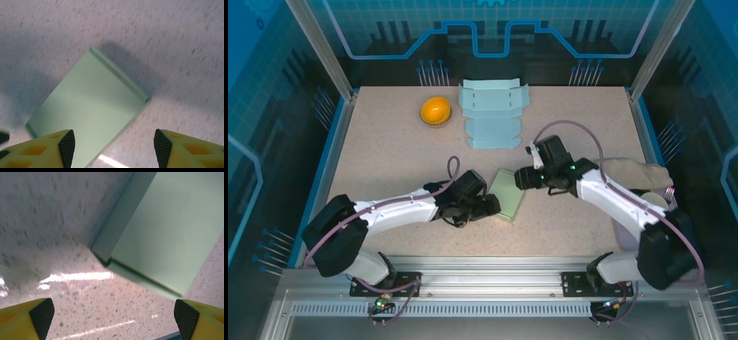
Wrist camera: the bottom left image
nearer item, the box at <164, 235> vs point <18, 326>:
point <18, 326>
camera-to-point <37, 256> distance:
4.2 inches
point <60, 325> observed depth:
5.3 inches
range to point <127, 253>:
3.8 inches
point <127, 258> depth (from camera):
3.8 inches
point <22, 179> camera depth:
3.6 inches
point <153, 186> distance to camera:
3.6 inches
